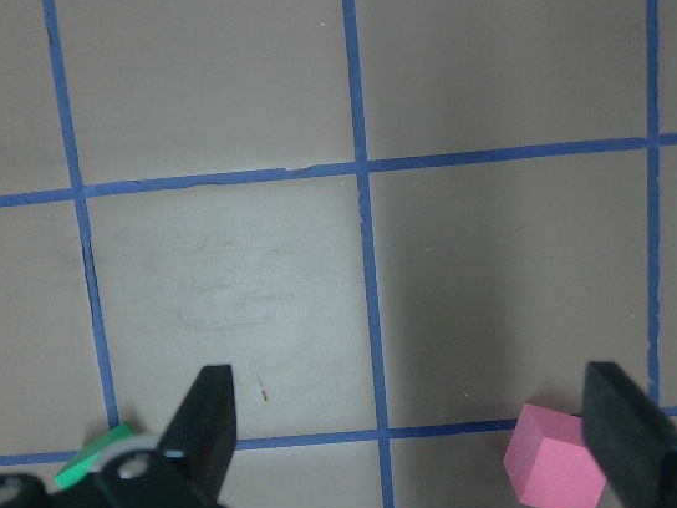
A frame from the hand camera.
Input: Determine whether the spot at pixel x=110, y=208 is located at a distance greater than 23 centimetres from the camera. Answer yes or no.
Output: yes
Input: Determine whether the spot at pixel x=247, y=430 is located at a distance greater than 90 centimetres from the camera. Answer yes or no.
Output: no
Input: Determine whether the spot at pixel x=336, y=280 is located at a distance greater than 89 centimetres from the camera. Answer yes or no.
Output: no
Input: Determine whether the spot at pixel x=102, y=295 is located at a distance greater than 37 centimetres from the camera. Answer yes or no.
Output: yes
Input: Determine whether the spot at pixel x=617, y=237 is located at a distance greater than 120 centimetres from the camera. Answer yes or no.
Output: no
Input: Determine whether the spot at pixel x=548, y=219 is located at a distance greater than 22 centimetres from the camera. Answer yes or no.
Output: yes
